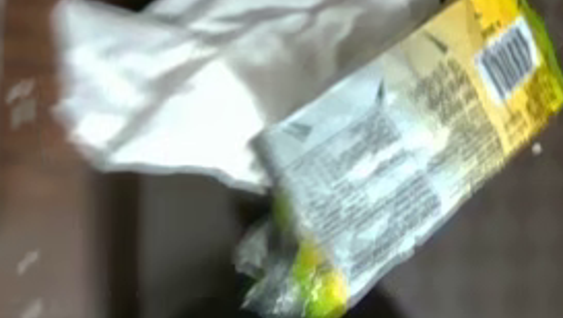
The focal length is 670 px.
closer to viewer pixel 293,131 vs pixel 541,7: pixel 293,131
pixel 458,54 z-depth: 0.202 metres
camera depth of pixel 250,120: 0.204 metres
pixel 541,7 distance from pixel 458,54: 0.061 metres
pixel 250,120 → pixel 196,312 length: 0.071 metres
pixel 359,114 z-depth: 0.189 metres
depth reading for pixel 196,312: 0.230 metres
